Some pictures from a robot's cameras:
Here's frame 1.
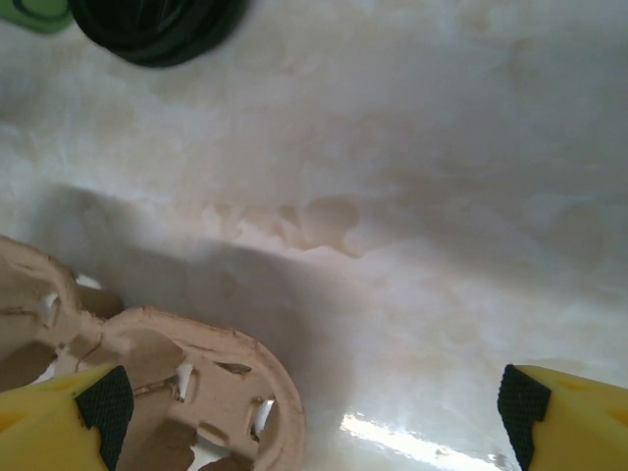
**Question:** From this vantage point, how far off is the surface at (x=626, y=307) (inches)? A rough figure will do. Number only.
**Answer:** 6

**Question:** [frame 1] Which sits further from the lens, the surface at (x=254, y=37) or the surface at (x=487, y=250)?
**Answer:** surface at (x=254, y=37)

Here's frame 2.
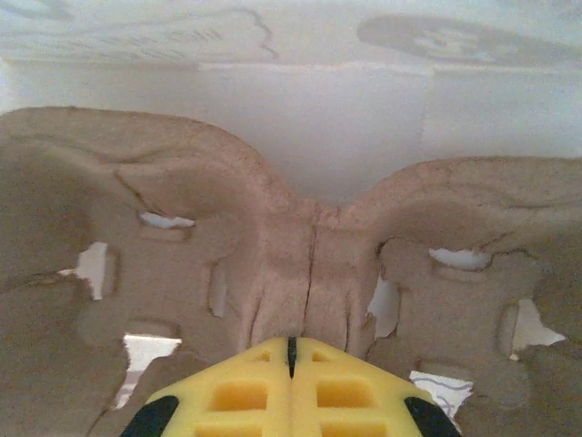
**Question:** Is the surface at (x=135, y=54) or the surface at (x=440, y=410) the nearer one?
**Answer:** surface at (x=440, y=410)

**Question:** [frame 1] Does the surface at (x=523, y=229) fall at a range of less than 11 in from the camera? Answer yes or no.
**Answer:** yes

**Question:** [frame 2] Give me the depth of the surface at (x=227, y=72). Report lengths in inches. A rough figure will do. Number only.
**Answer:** 5

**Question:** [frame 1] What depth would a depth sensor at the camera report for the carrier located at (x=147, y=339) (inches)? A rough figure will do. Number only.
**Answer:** 7

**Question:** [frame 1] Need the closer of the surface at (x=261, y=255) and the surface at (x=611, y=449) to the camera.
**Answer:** surface at (x=611, y=449)

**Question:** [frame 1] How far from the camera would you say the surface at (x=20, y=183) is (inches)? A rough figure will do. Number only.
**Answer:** 10

